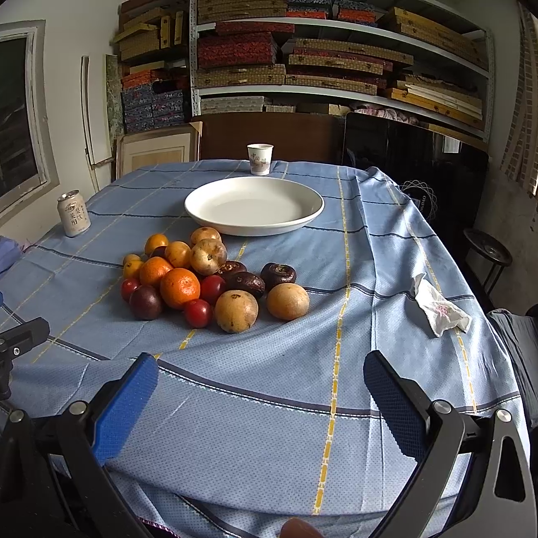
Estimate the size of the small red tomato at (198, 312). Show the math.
Actual span ≈ 2.9 cm
Edges: (192, 300), (205, 326)
Apparent span = √((205 − 192)² + (326 − 300)²) = 29 px
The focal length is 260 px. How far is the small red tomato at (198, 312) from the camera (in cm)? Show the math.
Depth = focal length × actual span ÷ apparent span = 260 × 2.9 ÷ 29 = 26.0 cm
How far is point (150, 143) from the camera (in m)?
1.365
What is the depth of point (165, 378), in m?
0.196
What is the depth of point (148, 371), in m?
0.095
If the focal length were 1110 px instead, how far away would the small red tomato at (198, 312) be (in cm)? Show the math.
Depth = focal length × actual span ÷ apparent span = 1110 × 2.9 ÷ 29 = 111.0 cm
